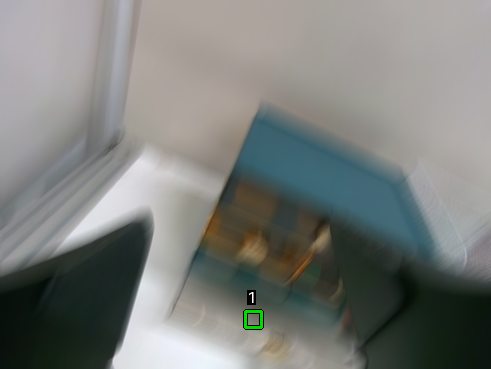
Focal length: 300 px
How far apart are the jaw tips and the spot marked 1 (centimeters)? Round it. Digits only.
40
